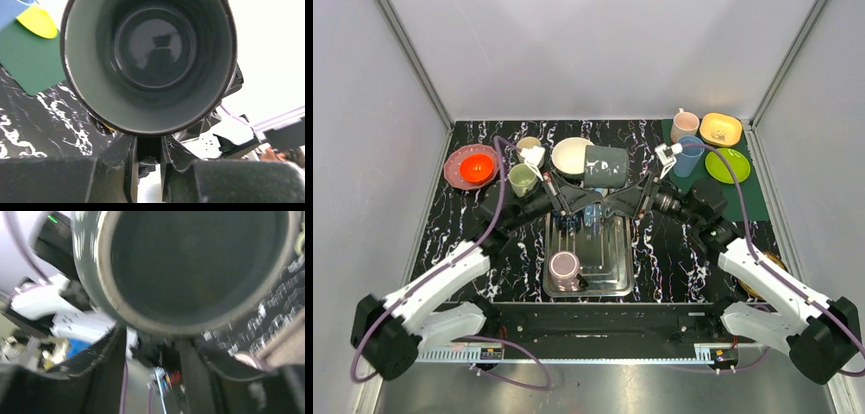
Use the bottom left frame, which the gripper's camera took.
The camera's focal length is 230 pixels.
Say whether the arm needs to shift left or right to align with the mug at (200, 239).
A. left
B. right
Answer: B.
Tell me the distance between the camera and the mug at (200, 239).
A. 3.3 inches
B. 5.4 inches
Answer: A.
